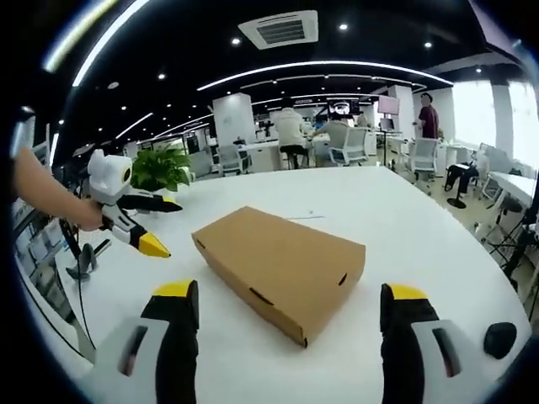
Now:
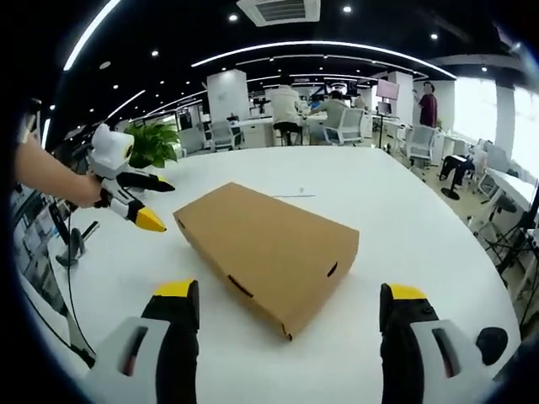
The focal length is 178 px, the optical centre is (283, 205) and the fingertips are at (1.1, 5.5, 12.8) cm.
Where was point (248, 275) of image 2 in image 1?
[269, 287]
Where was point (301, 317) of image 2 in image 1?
[316, 323]
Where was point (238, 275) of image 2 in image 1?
[258, 288]
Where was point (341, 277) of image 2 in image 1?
[350, 287]
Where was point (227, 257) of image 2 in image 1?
[249, 272]
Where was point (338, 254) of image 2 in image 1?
[346, 266]
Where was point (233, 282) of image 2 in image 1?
[255, 293]
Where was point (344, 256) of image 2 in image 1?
[353, 267]
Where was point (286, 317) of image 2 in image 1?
[305, 322]
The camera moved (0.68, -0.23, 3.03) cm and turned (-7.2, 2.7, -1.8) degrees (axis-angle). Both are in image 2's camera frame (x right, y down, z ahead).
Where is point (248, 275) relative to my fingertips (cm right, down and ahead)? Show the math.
Same point in image 1: (269, 287)
Lens distortion: too large to triangulate
Estimated depth ~ 17.5 cm
Right of the camera ~ -3.7 cm
Down from the camera ~ 7.4 cm
Offset = (right, down, depth) - fingertips = (-3.7, 7.4, 17.5) - (1.1, 5.5, 12.8) = (-4.8, 1.9, 4.7) cm
Would the fingertips close on that exact spot? no
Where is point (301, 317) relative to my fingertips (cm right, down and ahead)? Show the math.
Same point in image 1: (316, 323)
Lens distortion: too large to triangulate
Estimated depth ~ 15.6 cm
Right of the camera ~ 1.8 cm
Down from the camera ~ 11.5 cm
Offset = (right, down, depth) - fingertips = (1.8, 11.5, 15.6) - (1.1, 5.5, 12.8) = (0.7, 6.0, 2.8) cm
Would the fingertips close on that exact spot? no
